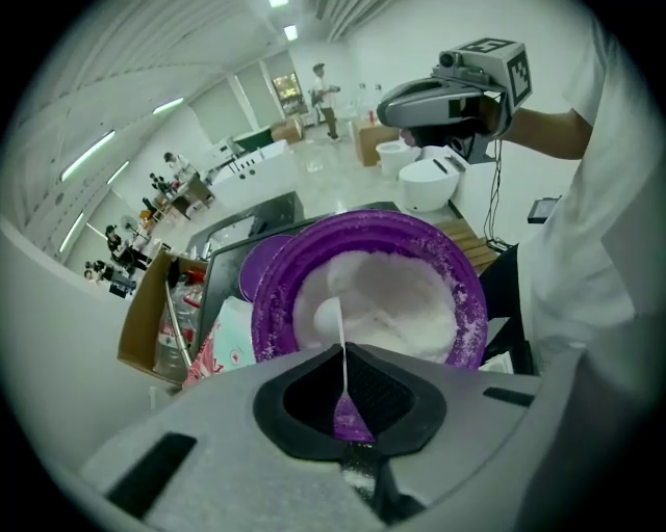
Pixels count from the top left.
Operator: The surface at column 346, row 180 and the surface at column 259, row 345: which is further from the camera?
Robot: The surface at column 346, row 180
Operator: which of the surface at column 285, row 288 and the surface at column 372, row 189 does the camera see from farther away
Robot: The surface at column 372, row 189
Operator: which is nearer, the surface at column 274, row 159 or the surface at column 207, row 219
Robot: The surface at column 274, row 159
Operator: Quick one: depth of the surface at column 392, row 145?
Robot: 1.87 metres
Operator: Give me the direct distance from the surface at column 392, row 145 to the surface at column 274, row 159.
Robot: 1.79 metres
